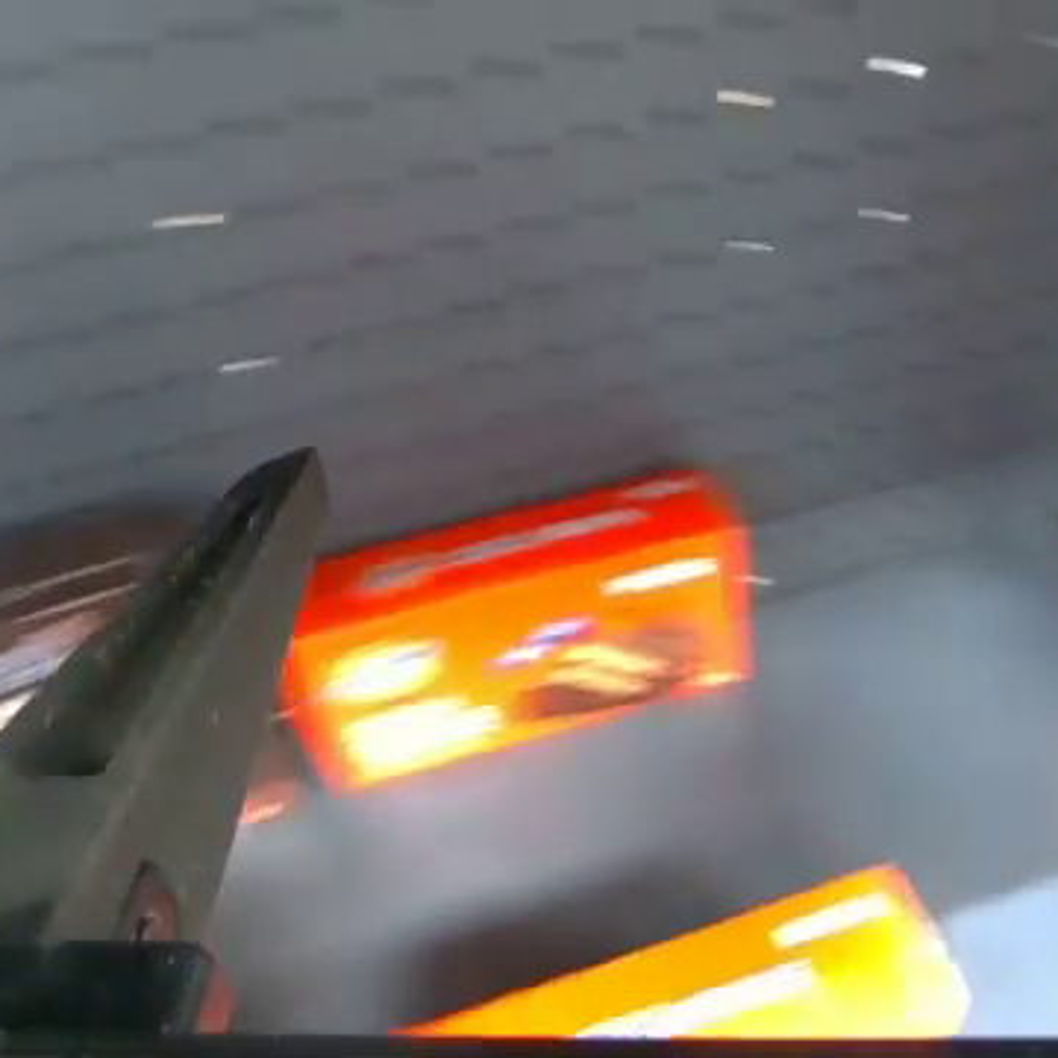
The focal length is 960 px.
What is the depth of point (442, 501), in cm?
37.9
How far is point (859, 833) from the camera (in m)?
0.37
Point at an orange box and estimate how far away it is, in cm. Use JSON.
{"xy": [509, 627], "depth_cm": 36.8}
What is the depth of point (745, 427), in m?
0.41
